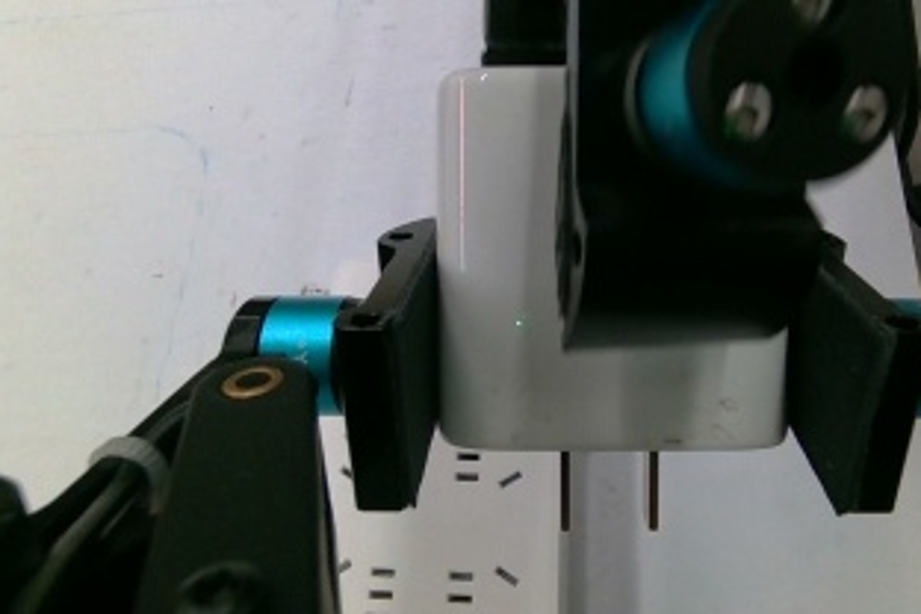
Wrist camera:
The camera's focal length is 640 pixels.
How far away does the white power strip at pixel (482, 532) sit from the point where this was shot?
20.1 centimetres
